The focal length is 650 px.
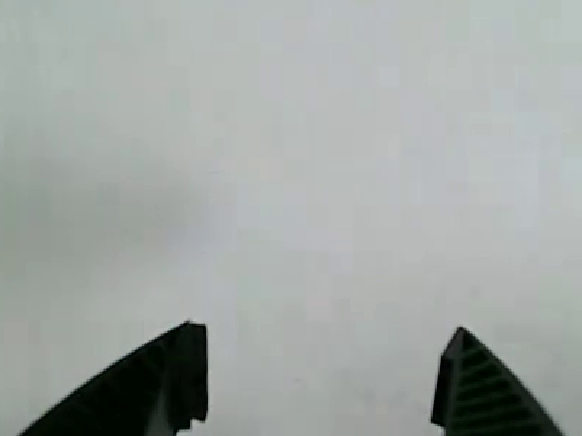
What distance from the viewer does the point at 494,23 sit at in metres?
0.202

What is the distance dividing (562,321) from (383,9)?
4.21 inches

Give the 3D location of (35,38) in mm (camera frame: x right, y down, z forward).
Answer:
(-80, -56, 202)

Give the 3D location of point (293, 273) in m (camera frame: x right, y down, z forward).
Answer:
(0.001, 0.017, 0.202)

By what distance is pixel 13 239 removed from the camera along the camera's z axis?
0.202 meters

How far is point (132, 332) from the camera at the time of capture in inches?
7.95

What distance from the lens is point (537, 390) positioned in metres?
0.203

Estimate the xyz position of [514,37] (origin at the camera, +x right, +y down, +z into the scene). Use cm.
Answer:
(6.5, -5.2, 20.2)

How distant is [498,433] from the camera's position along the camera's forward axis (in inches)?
3.85

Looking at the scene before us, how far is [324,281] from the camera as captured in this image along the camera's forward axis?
0.202m

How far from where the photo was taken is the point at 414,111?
202 mm

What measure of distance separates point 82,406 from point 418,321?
0.406 ft

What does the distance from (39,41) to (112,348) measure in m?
0.098

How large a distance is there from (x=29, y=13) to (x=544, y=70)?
0.156 metres

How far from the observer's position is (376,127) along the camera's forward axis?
0.662 ft

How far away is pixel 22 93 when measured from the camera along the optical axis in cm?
20.2

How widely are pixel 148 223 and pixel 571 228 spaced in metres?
0.127

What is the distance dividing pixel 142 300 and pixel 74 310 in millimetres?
22
